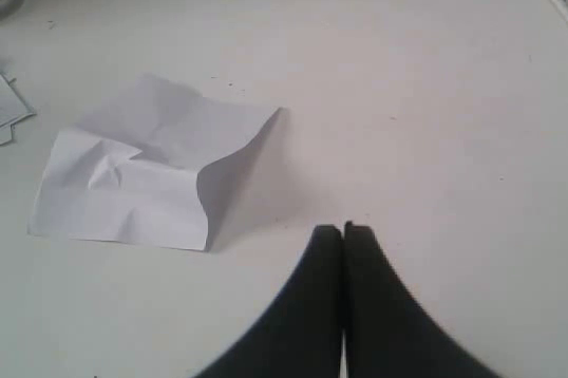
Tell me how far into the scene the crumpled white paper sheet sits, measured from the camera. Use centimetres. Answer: It's 28.6 cm away.
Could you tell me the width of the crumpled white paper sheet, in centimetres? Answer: Best guess: 10.9 cm.
